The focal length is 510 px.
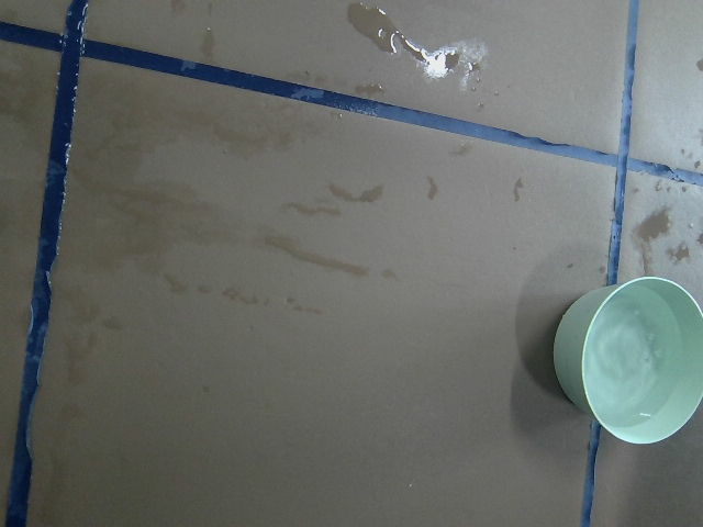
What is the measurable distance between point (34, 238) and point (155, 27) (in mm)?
141

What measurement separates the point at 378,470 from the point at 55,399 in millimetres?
206

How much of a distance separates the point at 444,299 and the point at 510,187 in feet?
0.321

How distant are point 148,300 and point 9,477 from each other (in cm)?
12.2

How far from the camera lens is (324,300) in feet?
1.103

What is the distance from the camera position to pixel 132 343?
30.1cm

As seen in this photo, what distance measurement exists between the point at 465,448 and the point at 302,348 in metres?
0.143

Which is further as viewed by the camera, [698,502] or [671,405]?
[698,502]

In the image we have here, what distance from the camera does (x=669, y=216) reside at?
425mm

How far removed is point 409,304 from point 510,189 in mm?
116

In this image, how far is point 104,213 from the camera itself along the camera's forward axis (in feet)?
0.968

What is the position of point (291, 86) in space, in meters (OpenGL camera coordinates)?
(-0.039, 0.115, -0.327)

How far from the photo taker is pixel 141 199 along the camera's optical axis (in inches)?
11.85

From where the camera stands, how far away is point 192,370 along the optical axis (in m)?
0.311

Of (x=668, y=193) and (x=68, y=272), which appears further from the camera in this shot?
(x=668, y=193)

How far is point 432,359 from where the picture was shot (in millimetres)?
361

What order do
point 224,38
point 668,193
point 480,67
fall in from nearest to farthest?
point 224,38 → point 480,67 → point 668,193

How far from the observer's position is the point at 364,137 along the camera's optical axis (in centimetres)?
34.3

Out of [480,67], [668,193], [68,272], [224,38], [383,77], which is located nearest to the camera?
[68,272]

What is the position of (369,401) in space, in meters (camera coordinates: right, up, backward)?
(0.012, -0.092, -0.347)

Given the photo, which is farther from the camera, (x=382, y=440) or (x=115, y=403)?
(x=382, y=440)

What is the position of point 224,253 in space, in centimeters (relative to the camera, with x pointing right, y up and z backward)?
(-7.9, 0.8, -31.6)

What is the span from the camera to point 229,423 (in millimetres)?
318
